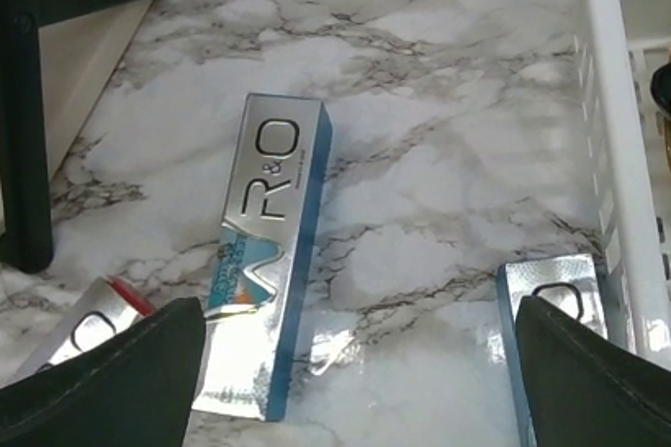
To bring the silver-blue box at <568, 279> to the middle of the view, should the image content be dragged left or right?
Left

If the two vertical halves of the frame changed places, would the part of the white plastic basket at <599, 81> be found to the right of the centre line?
No

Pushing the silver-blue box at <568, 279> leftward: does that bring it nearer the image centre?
Yes

